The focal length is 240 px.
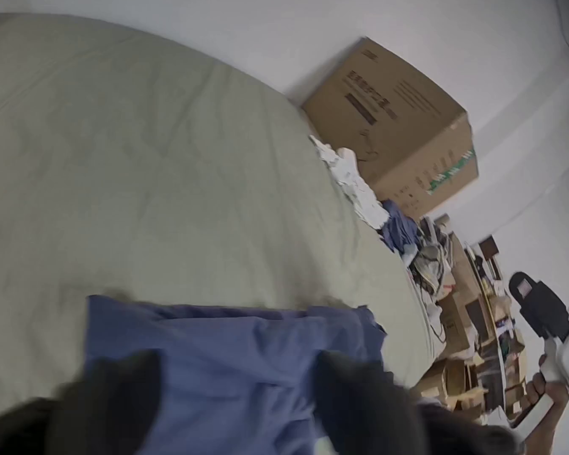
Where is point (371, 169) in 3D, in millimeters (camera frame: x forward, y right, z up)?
(815, 311, 207)

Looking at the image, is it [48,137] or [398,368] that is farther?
[398,368]

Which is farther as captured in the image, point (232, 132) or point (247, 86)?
point (247, 86)

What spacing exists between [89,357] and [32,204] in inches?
6.37

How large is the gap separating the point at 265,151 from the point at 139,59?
401 millimetres

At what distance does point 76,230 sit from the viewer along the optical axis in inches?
6.71

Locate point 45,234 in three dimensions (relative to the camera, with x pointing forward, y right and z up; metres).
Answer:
(0.144, -0.216, -0.001)

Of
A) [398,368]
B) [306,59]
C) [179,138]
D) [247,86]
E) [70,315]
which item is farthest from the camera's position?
[306,59]

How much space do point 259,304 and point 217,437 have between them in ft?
0.524

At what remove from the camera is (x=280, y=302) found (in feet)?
1.007

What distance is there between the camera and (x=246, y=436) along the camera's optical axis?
16.6cm

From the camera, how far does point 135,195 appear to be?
0.239 metres

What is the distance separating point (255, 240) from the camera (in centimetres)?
33.7

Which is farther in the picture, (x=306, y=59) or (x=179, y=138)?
(x=306, y=59)

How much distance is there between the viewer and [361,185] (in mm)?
765

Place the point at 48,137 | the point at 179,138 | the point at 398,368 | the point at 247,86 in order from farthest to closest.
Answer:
the point at 247,86, the point at 398,368, the point at 179,138, the point at 48,137

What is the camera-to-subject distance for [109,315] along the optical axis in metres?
0.149

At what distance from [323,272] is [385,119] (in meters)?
0.681

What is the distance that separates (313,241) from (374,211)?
395mm

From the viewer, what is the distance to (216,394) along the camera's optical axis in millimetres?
177

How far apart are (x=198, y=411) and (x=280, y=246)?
0.256 meters

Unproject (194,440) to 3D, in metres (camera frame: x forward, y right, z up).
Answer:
(0.136, -0.067, -0.178)

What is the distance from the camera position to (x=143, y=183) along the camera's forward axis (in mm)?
255
